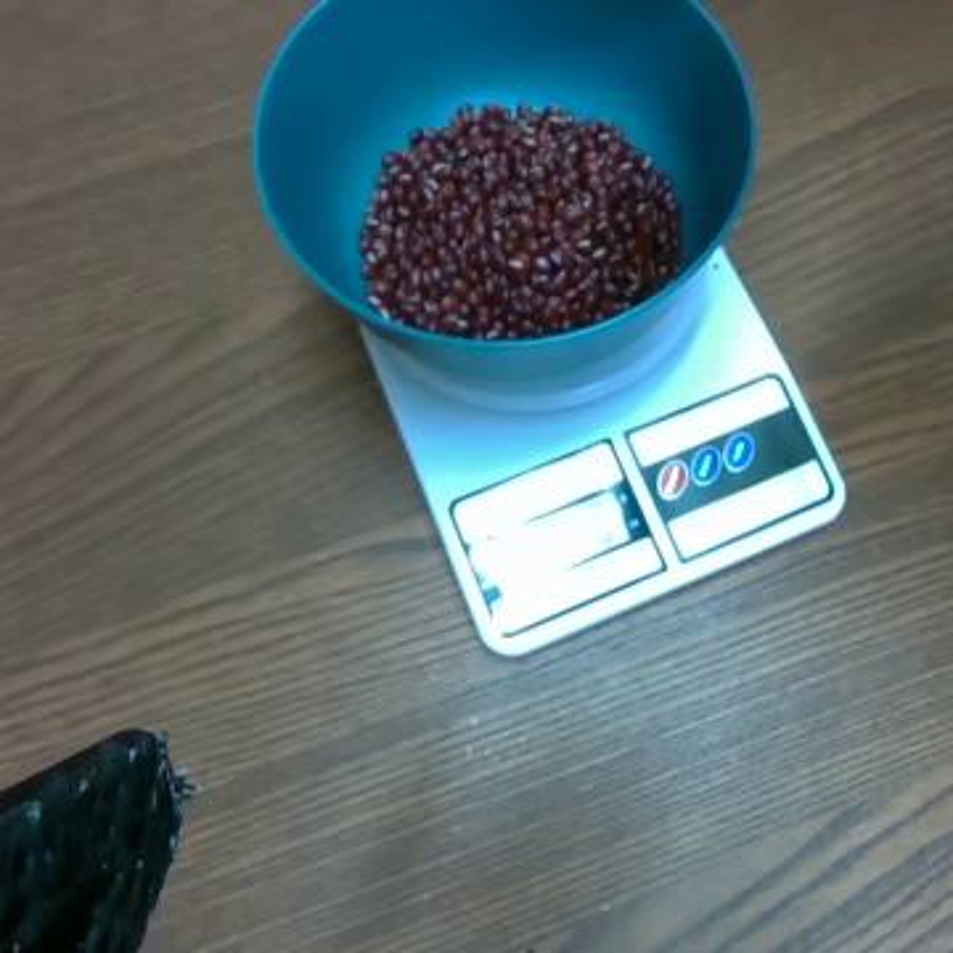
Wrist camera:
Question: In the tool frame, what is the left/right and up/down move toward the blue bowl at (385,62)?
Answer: 3.1 inches to the left, 2.8 inches up

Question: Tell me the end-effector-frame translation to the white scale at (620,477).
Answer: 0.4 inches to the right, 2.9 inches down, 8.9 inches forward

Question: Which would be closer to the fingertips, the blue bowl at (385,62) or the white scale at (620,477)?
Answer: The white scale

